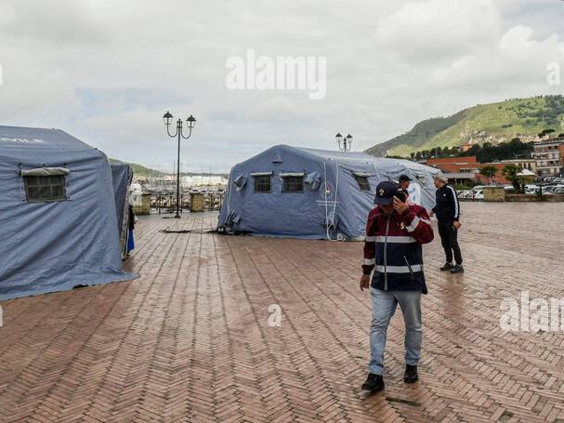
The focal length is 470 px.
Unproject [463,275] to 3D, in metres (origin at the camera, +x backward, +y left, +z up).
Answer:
(-9.60, -3.48, -1.14)

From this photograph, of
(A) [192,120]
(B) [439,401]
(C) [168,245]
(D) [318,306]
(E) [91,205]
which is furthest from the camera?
(A) [192,120]

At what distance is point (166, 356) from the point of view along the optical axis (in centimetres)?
563

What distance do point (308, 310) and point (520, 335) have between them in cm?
283

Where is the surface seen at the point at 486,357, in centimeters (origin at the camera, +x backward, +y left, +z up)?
(-542, -214, -146)

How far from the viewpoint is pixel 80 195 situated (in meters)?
9.42

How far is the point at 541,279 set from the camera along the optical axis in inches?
359

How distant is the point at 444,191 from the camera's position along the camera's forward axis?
951 centimetres

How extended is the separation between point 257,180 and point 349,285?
844 centimetres

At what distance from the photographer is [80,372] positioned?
17.0 ft

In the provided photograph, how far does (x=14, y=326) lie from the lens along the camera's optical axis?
6780 mm

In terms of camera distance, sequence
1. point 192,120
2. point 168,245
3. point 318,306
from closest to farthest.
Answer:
point 318,306 → point 168,245 → point 192,120

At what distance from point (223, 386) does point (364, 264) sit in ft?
5.70

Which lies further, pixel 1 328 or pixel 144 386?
pixel 1 328

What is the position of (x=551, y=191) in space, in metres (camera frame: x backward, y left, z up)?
(-40.46, -22.53, 1.92)

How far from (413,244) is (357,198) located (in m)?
11.2

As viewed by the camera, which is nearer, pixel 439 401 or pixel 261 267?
pixel 439 401

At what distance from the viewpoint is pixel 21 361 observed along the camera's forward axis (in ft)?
18.0

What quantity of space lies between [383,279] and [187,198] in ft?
90.0

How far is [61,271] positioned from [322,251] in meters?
6.62

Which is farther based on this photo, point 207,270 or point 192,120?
point 192,120

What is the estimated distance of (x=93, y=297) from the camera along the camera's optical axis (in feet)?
27.8

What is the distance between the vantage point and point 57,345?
599 centimetres
